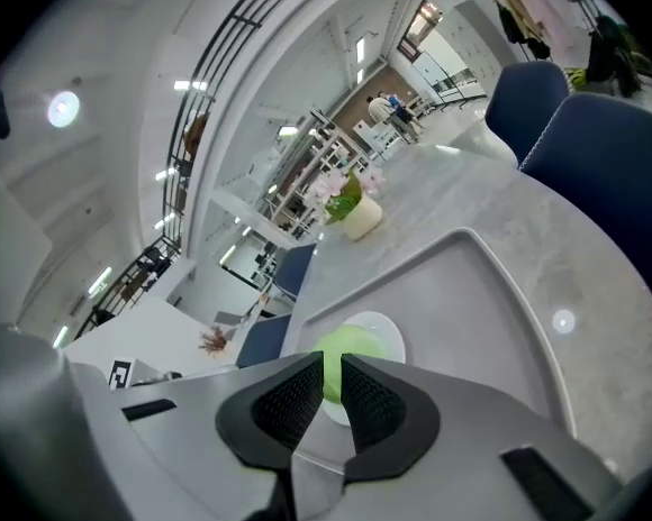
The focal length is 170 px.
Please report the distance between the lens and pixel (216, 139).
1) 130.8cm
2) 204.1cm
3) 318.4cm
2) 204.1cm

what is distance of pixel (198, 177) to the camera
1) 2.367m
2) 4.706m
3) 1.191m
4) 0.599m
1) 2.367m

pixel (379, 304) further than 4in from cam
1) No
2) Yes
2) Yes

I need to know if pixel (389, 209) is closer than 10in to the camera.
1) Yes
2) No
2) No

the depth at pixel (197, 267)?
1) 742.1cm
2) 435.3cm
2) 435.3cm

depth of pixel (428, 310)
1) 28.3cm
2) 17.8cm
2) 17.8cm

